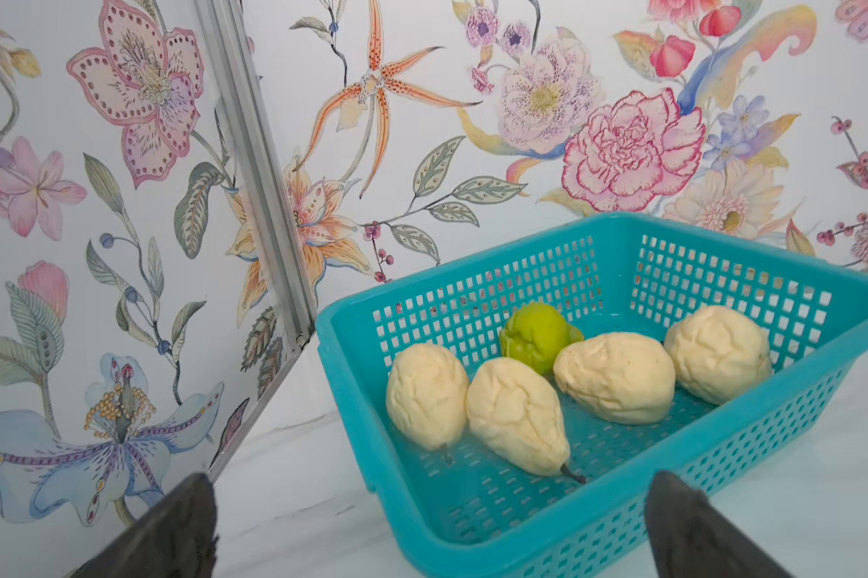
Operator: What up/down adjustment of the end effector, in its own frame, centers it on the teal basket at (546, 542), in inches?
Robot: down: 3
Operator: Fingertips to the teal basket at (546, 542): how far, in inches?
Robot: 4
